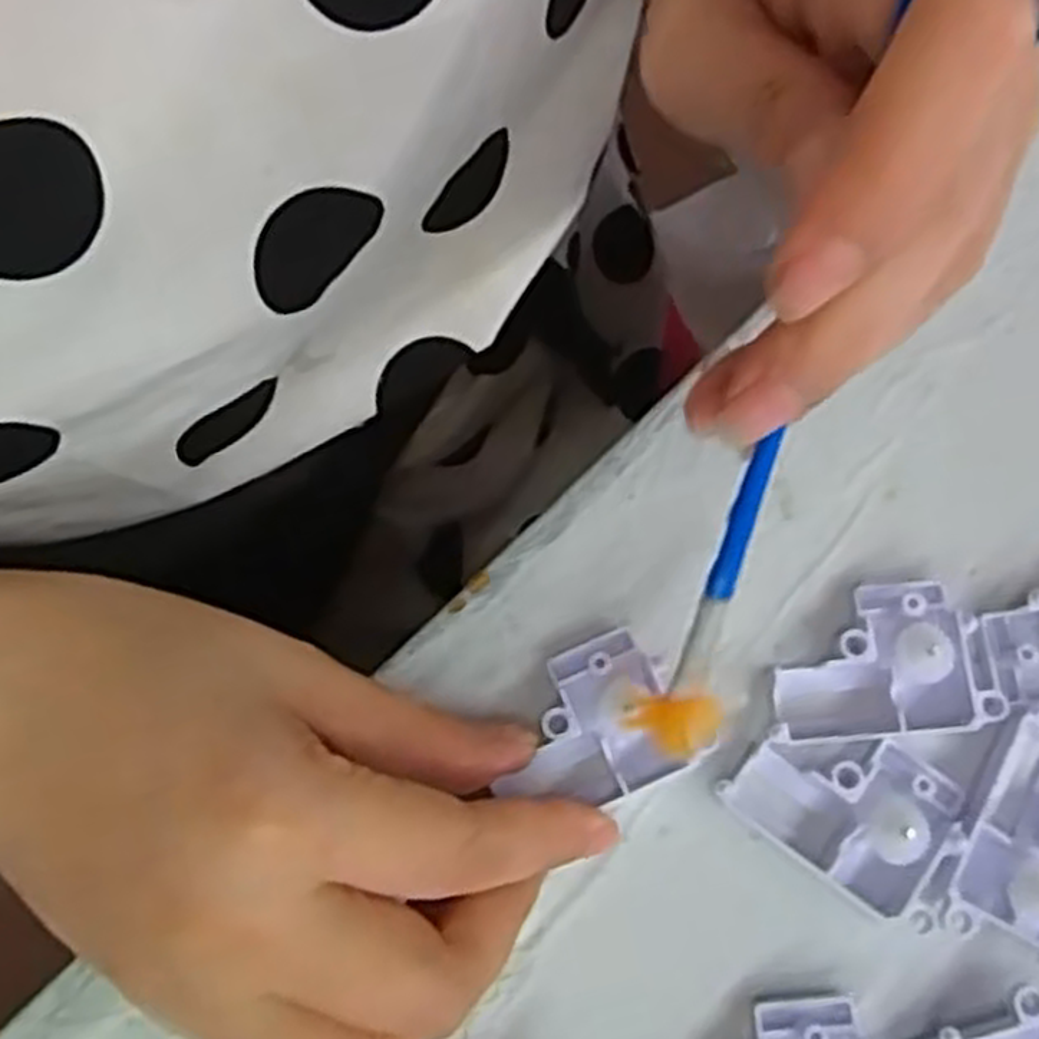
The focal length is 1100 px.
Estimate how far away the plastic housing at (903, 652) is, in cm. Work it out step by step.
Opposite edges: (772, 694), (993, 676)
Real size ≈ 5.2 cm
Size in pixels = √((993 - 772)² + (694 - 676)²) = 222 px
Depth = focal length · real size / size in pixels = 1100 · 5.2 / 222 = 25.8 cm
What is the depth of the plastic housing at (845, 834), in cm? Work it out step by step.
Opposite edges: (760, 744), (937, 869)
Real size ≈ 4.9 cm
Size in pixels = √((937 - 760)² + (869 - 744)²) = 217 px
Depth = focal length · real size / size in pixels = 1100 · 4.9 / 217 = 24.8 cm
